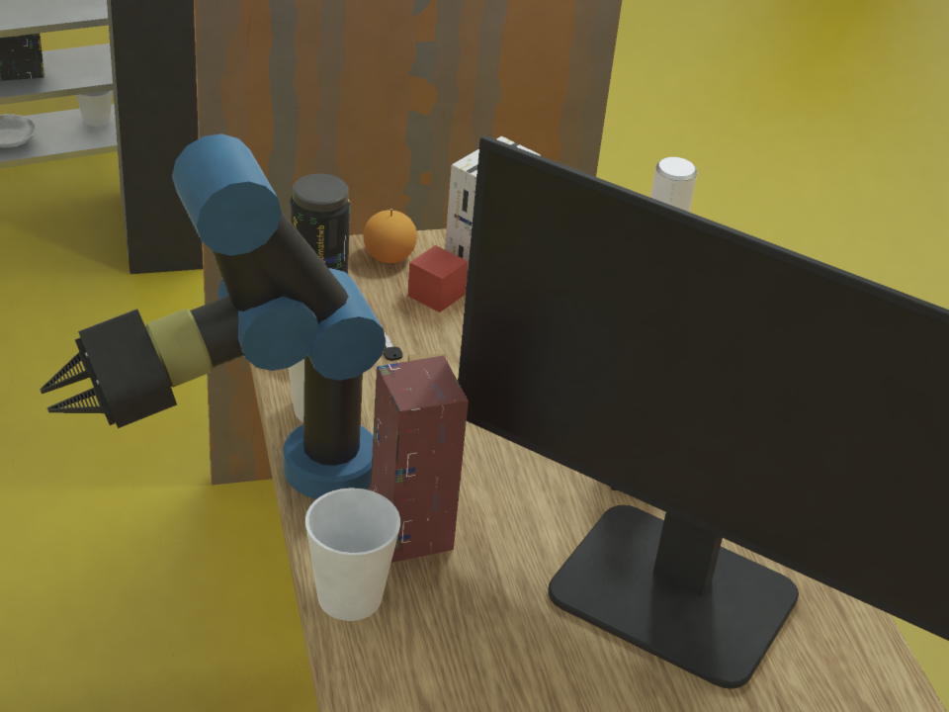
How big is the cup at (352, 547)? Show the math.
Real size ~ 12.8 cm
Opposite edges: (352, 489), (352, 620)
Size in pixels = 620 - 489 = 131 px
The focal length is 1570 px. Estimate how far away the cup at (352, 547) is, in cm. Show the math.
Distance from the camera = focal length * real size / size in pixels = 1570 * 12.8 / 131 = 153.4 cm
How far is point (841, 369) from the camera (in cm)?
134.4
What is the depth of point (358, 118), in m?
2.283
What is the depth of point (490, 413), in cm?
159.8
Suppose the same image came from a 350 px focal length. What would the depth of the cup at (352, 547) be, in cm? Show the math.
Distance from the camera = focal length * real size / size in pixels = 350 * 12.8 / 131 = 34.2 cm
